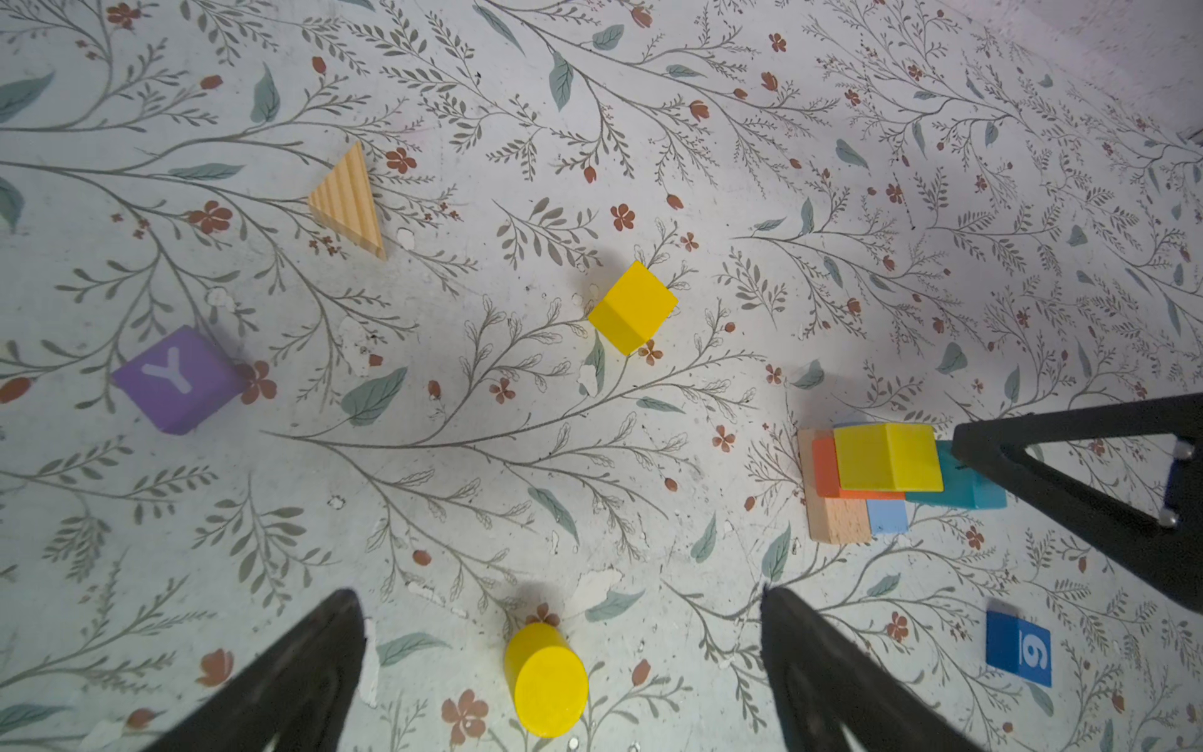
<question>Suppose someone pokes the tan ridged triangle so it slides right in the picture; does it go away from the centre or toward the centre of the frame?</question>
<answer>toward the centre</answer>
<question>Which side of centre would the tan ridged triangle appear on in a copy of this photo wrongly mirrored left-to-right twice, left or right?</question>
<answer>left</answer>
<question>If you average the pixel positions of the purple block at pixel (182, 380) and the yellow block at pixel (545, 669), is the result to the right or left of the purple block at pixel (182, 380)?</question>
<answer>right</answer>
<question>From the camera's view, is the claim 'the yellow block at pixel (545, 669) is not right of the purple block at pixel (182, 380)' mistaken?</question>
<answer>yes</answer>
